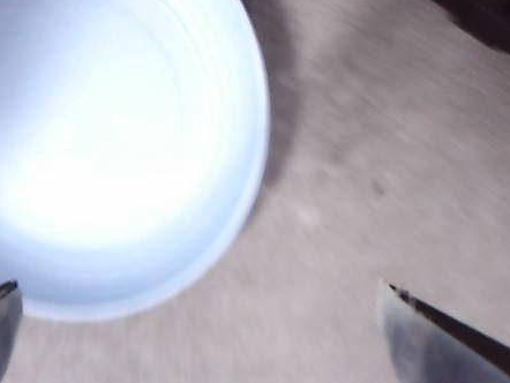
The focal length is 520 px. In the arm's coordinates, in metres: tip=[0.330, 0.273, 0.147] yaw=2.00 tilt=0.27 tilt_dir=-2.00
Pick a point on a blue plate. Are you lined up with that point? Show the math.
Blue plate: pixel (64, 105)
Going straight down, the gripper lands at: (251, 213)
Offset right in the picture ≈ -0.099 m
Offset up in the picture ≈ 0.048 m
Picture right, in the arm's axes = (cos(yaw), sin(yaw)) = (cos(2.00), sin(2.00)) = (-0.416, 0.909)
Picture up, in the arm's axes = (-sin(yaw), cos(yaw)) = (-0.909, -0.416)
Move = offset right * picture right + offset up * picture up = -0.099 * (-0.416, 0.909) + 0.048 * (-0.909, -0.416) = (-0.002, -0.110) m
New position = tip + move = (0.330, 0.273) + (-0.002, -0.110) = (0.328, 0.163) m
Length of the move = sqrt((-0.002)^2 + (-0.110)^2) = 0.110 m
Lined up (within 0.02 m)? 0.110 >= 0.02, so no
